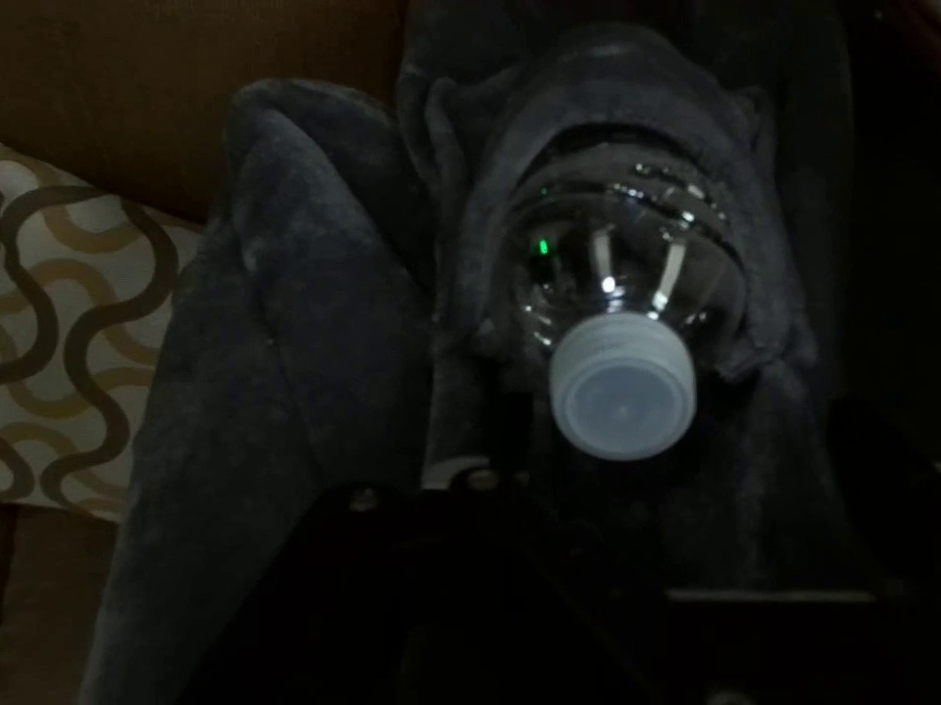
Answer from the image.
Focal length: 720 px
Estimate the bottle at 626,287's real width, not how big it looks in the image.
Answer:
5.3 centimetres.
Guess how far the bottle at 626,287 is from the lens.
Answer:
15.4 centimetres.
